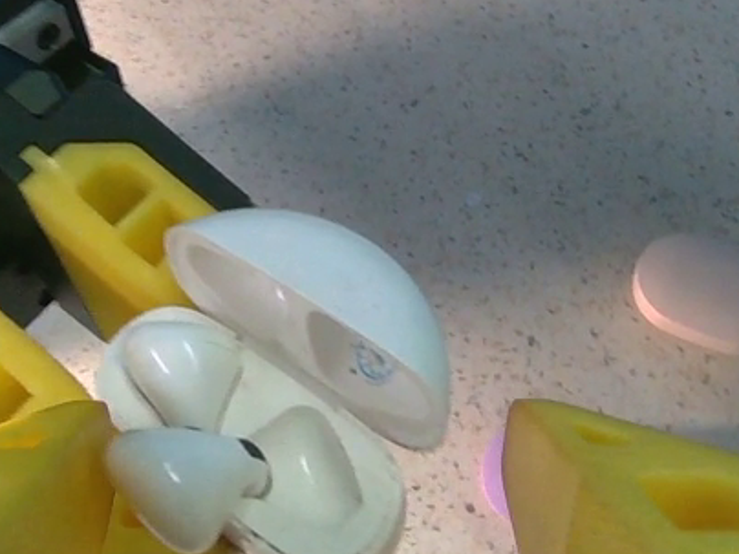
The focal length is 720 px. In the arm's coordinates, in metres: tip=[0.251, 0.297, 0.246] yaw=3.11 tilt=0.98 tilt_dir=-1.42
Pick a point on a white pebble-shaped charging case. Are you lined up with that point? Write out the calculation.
White pebble-shaped charging case: pixel (341, 337)
Where the gripper would land, going straight down: (307, 437)
Offset right in the picture ≈ 0.007 m
Offset up in the picture ≈ 0.011 m
Picture right, in the arm's axes = (cos(yaw), sin(yaw)) = (cos(3.11), sin(3.11)) = (-1.000, 0.032)
Picture up, in the arm's axes = (-sin(yaw), cos(yaw)) = (-0.032, -1.000)
Move = offset right * picture right + offset up * picture up = 0.007 * (-1.000, 0.032) + 0.011 * (-0.032, -1.000) = (-0.007, -0.011) m
Goal = tip + move = (0.251, 0.297) + (-0.007, -0.011) = (0.244, 0.286) m
Length of the move = sqrt((-0.007)^2 + (-0.011)^2) = 0.013 m
Lined up (within 0.02 m)? 0.013 < 0.02, so yes
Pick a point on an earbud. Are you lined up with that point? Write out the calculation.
Earbud: pixel (182, 479)
Where the gripper would land, going straight down: (307, 437)
Offset right in the picture ≈ -0.012 m
Offset up in the picture ≈ -0.005 m
Picture right, in the arm's axes = (cos(yaw), sin(yaw)) = (cos(3.11), sin(3.11)) = (-1.000, 0.032)
Picture up, in the arm's axes = (-sin(yaw), cos(yaw)) = (-0.032, -1.000)
Move = offset right * picture right + offset up * picture up = -0.012 * (-1.000, 0.032) + (-0.005) * (-0.032, -1.000) = (0.012, 0.005) m
Goal = tip + move = (0.251, 0.297) + (0.012, 0.005) = (0.263, 0.302) m
Length of the move = sqrt(0.012^2 + 0.005^2) = 0.013 m
Lined up (within 0.02 m)? 0.013 < 0.02, so yes
